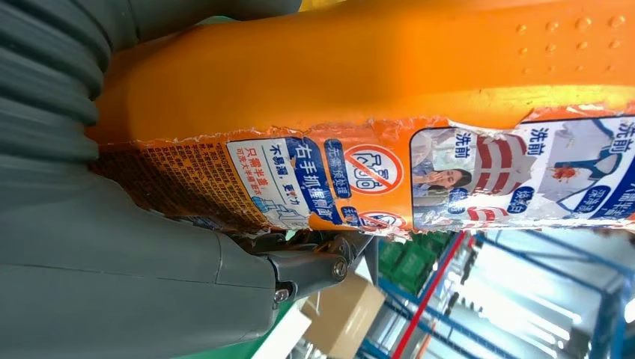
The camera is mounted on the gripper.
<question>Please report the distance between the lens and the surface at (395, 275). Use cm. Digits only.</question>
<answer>252.1</answer>
